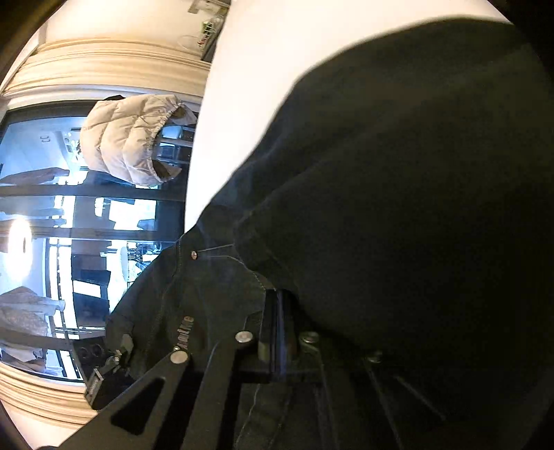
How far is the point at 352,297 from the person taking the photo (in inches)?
3.30

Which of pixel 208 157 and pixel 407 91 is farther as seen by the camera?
pixel 208 157

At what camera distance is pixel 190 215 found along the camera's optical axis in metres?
0.388

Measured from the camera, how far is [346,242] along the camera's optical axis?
84 mm

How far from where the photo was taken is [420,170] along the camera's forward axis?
61 millimetres

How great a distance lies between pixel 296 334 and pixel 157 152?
121.5cm

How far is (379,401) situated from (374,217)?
66 mm

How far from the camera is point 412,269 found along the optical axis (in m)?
0.066

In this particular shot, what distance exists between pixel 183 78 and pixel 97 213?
5.653 feet

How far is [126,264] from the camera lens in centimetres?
207.1

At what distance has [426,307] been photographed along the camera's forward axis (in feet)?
0.203

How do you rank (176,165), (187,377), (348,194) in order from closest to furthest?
(187,377) → (348,194) → (176,165)

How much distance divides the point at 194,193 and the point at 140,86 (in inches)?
53.80

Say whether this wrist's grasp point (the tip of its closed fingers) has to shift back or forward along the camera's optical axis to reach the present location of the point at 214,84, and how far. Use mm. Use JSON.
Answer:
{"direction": "forward", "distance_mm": 254}

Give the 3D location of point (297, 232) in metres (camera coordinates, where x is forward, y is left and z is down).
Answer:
(0.101, -0.010, -0.003)

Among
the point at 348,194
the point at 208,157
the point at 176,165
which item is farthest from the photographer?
the point at 176,165

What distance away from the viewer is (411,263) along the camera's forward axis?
0.066 metres

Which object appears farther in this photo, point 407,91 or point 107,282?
point 107,282

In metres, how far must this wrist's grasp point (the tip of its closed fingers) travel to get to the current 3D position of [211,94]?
0.466

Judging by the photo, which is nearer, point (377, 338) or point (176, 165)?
point (377, 338)

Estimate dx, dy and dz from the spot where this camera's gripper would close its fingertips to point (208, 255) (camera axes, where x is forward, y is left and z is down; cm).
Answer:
(8.3, 7.1, -1.9)

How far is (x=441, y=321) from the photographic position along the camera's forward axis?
56mm

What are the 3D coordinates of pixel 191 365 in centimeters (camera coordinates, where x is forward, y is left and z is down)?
(6.6, 3.2, 4.8)

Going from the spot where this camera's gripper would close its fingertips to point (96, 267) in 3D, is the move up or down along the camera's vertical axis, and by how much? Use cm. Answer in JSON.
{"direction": "down", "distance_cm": 30.3}

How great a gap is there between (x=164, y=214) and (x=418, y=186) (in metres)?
1.469

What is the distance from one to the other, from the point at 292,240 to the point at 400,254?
0.052 metres

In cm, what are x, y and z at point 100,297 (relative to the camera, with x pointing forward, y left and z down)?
(183.7, 211.0, 70.8)
